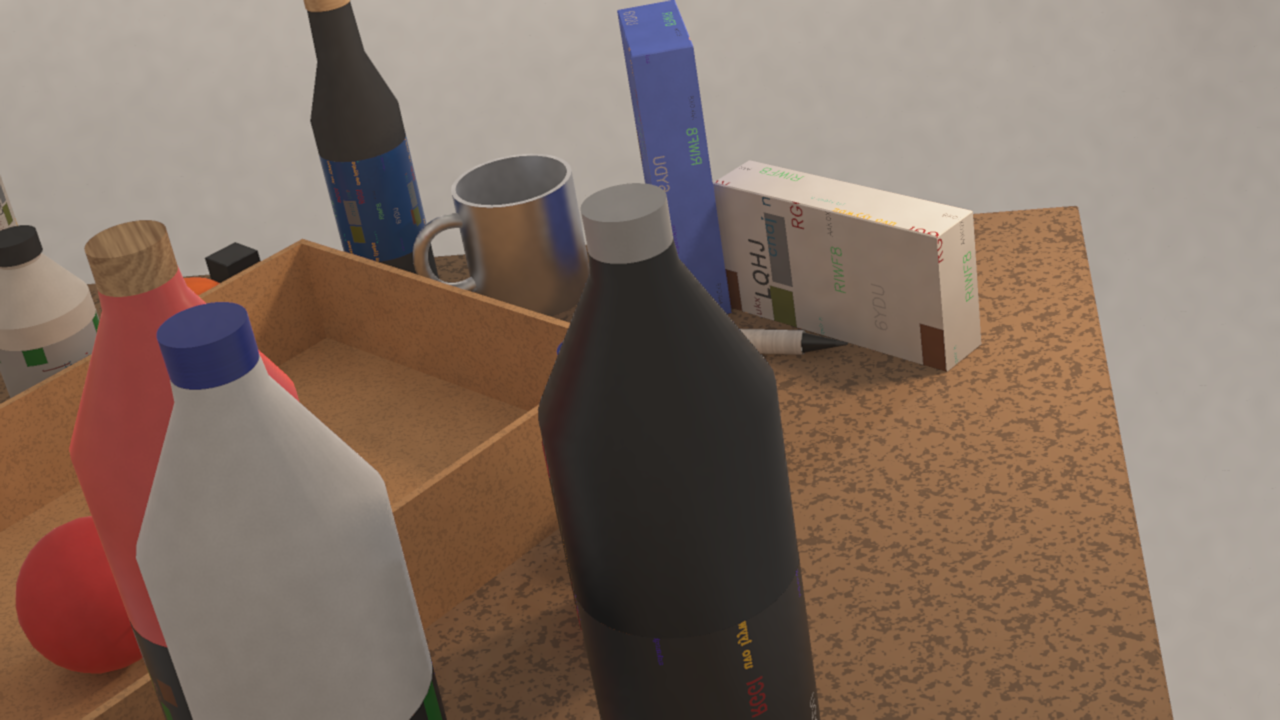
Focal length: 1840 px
the spot at (194, 289) z-depth = 120.0 cm
the box at pixel (674, 135) depth value = 113.3 cm
the bottle at pixel (362, 144) camera range = 121.0 cm
depth gap the spot at (1010, 140) vs the spot at (163, 675) = 227.6 cm
sensor-to-spot at (644, 303) distance = 63.2 cm
sensor-to-spot at (71, 346) distance = 111.4 cm
the spot at (562, 382) range from camera = 65.3 cm
